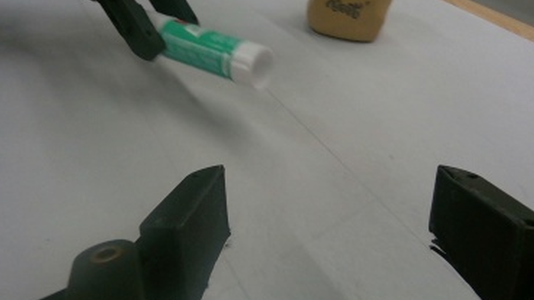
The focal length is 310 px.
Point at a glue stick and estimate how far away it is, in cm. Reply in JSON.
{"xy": [212, 52], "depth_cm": 18.0}
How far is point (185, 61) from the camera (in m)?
0.193
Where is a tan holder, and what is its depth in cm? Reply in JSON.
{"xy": [348, 15], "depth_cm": 29.4}
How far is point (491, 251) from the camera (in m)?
0.075
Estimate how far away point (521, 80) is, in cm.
29.1
